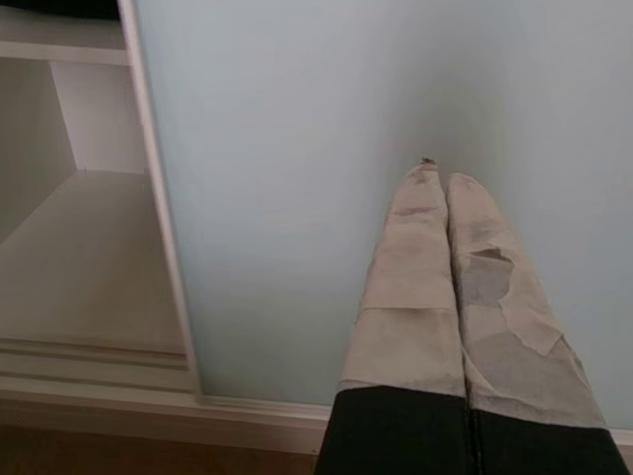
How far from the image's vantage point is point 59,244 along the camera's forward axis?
3.465ft

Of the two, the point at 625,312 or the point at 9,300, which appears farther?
the point at 9,300

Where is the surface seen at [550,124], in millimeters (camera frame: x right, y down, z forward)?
(205, -99, 501)

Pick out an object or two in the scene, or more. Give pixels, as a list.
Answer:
- door glass [531, 72]

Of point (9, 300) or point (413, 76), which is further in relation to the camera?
point (9, 300)

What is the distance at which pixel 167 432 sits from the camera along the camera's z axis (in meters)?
0.833

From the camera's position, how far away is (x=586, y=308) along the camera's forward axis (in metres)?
0.612

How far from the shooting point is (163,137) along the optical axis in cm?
58.2

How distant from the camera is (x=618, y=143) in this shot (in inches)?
19.68

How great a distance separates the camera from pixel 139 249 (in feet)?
3.405

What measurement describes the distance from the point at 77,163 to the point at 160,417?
615 millimetres

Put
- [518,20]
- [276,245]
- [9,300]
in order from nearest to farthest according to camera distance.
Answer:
[518,20], [276,245], [9,300]

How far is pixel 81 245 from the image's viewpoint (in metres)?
1.051

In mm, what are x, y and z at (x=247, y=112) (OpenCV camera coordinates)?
(-61, -113, 550)

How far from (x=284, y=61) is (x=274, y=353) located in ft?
1.189

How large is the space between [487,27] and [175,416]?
0.621 metres

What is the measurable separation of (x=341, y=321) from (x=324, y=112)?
253mm

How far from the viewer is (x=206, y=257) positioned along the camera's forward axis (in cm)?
66.1
